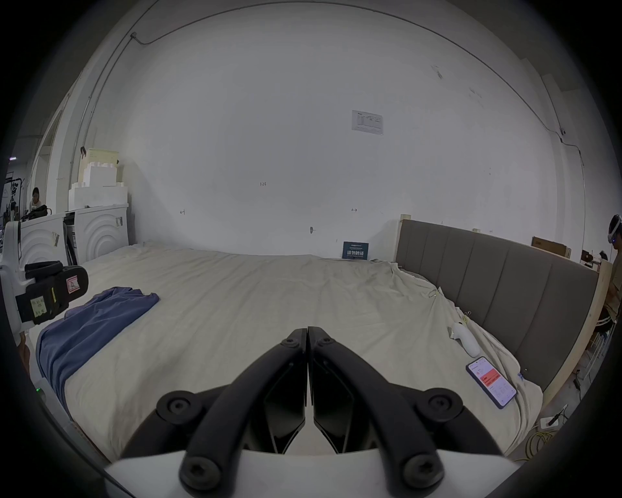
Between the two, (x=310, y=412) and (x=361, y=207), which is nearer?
(x=310, y=412)

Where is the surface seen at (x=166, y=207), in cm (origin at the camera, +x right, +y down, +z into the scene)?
(-114.1, -33.0, 113.7)

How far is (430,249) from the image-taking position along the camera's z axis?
748mm

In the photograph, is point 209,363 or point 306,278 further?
point 306,278

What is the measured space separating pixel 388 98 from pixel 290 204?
109.7 centimetres

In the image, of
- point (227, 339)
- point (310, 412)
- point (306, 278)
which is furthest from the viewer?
point (306, 278)

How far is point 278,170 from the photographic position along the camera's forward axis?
1.109 metres

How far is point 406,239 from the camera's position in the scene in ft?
3.302

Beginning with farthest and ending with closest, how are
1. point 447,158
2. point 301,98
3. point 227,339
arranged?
point 447,158
point 301,98
point 227,339

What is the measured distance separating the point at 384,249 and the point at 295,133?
3.254ft

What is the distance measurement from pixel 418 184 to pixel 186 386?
1.532m

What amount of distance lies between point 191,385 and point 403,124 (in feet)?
5.452

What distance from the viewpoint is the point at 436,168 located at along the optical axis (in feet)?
3.594

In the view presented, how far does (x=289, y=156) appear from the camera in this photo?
1.089 m

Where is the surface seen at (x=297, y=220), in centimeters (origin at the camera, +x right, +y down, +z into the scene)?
(-8.8, -18.8, 118.3)

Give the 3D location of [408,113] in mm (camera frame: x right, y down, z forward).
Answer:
(719, -1008, 998)

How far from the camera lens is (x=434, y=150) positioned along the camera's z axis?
3.481 feet

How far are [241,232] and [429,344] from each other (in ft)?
3.906

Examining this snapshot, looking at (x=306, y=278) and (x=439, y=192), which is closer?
(x=306, y=278)

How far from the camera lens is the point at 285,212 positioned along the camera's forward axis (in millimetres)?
1171

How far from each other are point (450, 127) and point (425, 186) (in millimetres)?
630

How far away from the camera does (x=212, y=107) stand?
97.3 cm

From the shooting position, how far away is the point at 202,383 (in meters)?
0.251
